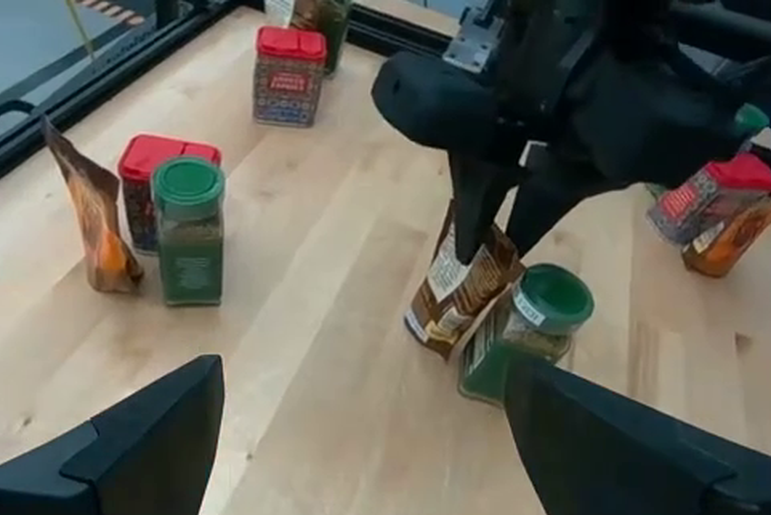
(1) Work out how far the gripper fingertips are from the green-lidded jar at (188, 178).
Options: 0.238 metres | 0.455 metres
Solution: 0.238 metres
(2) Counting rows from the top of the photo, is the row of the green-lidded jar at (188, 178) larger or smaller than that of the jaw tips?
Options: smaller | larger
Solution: smaller
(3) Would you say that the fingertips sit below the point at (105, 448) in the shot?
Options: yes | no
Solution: no
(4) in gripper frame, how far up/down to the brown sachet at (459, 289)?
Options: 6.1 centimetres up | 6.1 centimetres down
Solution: 6.1 centimetres down
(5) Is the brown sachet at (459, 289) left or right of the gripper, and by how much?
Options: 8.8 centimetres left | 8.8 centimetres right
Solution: 8.8 centimetres right
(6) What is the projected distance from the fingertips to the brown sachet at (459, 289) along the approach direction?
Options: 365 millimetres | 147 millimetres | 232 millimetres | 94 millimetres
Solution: 232 millimetres
